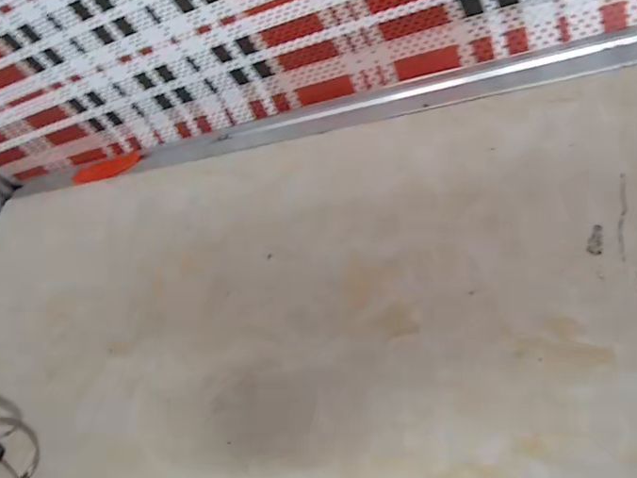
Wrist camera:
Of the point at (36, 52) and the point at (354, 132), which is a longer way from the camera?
the point at (36, 52)

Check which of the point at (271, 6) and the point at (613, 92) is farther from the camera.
the point at (271, 6)

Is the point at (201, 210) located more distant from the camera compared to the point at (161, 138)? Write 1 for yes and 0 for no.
0

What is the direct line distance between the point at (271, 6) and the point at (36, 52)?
about 290 mm

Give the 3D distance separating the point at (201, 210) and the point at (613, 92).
about 383 mm

